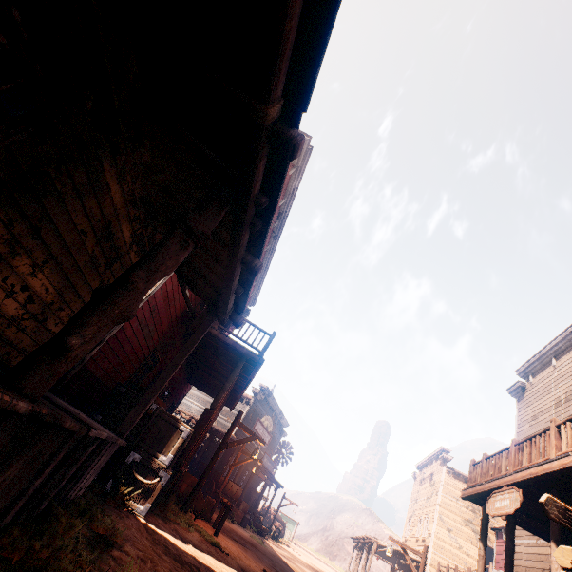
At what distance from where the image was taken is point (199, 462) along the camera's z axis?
22777 millimetres

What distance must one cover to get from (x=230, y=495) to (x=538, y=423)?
51.3 feet

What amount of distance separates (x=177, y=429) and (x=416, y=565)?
29.2 m

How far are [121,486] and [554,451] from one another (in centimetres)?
938

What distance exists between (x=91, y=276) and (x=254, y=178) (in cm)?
359

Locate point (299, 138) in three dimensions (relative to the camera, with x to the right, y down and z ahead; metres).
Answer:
(0.12, -1.27, 2.61)

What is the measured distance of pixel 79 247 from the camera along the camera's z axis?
172 inches

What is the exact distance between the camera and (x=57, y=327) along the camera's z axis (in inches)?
193

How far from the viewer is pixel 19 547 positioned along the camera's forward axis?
2.48 metres

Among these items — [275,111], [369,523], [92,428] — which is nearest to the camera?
[275,111]

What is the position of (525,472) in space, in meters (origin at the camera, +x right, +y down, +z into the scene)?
(5.81, 4.53, 7.32)

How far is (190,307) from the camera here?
19.7 ft

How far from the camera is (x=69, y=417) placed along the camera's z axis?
9.38 ft

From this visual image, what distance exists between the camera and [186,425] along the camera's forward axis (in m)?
7.03

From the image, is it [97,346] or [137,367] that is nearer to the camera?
[97,346]

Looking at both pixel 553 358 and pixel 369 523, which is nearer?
pixel 553 358

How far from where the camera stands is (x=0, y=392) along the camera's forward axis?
5.38 ft

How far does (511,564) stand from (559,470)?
3.57m

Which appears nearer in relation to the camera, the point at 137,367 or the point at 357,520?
the point at 137,367

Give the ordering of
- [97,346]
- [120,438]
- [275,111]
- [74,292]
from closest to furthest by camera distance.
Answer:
[275,111] < [120,438] < [74,292] < [97,346]

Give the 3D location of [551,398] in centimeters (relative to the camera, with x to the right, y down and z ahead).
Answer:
(1162, 493, 1321)

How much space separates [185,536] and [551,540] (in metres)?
8.11

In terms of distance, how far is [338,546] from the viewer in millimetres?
59294
